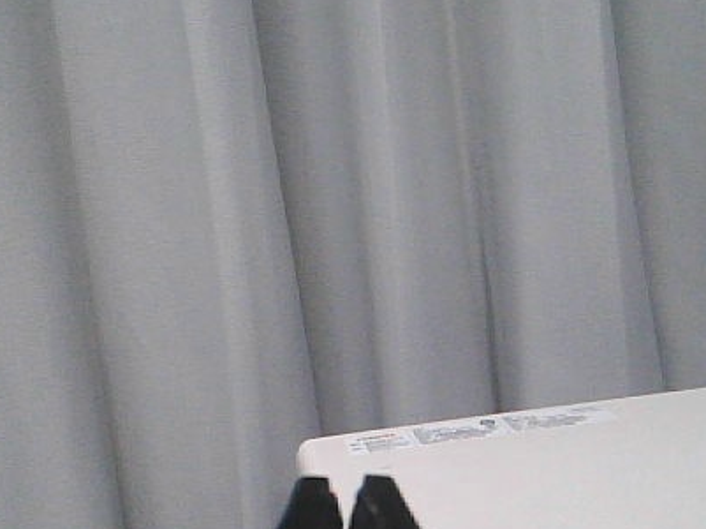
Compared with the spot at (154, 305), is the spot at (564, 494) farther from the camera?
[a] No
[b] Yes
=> [a]
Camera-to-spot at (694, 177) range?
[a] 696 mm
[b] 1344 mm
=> [a]
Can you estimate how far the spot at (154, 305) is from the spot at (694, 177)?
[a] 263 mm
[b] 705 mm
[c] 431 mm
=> [c]
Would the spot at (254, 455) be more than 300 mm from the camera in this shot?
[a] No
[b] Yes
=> [b]
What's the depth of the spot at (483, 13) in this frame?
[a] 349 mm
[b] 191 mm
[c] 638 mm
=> [c]
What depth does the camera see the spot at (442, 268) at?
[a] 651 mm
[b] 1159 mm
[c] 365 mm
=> [a]
